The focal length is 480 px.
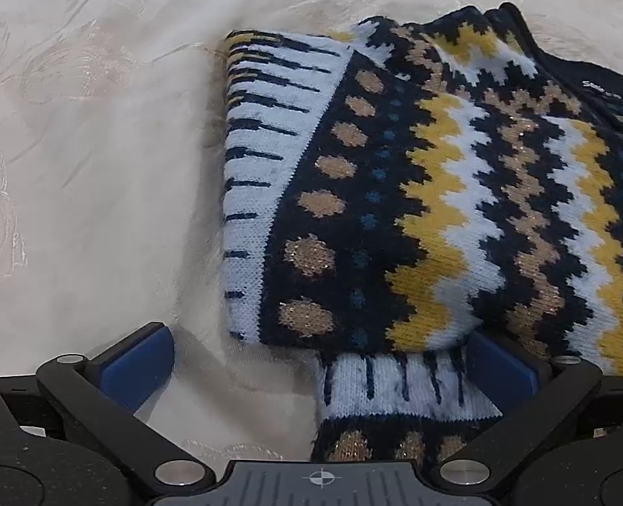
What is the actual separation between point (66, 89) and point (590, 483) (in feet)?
0.73

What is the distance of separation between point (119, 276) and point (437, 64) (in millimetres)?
174

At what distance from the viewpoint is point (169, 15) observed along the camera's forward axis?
0.725 ft

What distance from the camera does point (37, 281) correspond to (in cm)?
13.6

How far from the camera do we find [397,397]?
0.412ft

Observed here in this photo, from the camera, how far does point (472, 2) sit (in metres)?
0.27

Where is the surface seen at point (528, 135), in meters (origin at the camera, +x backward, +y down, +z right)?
(-0.181, -0.048, 0.091)

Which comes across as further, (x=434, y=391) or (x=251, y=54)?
(x=251, y=54)

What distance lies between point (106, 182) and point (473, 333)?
0.13 meters

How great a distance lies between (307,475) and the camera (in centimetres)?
6.3

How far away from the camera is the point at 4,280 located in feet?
0.44

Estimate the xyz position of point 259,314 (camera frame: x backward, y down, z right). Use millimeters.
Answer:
(-129, 17, -14)

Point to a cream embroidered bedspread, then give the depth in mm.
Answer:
(36,79), 185 mm

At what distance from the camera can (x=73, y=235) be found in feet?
0.48

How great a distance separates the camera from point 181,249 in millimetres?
151

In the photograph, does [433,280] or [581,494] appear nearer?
[581,494]

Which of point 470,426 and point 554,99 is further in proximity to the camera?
point 554,99

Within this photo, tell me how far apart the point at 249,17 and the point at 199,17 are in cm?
2.7

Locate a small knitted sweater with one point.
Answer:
(488, 209)
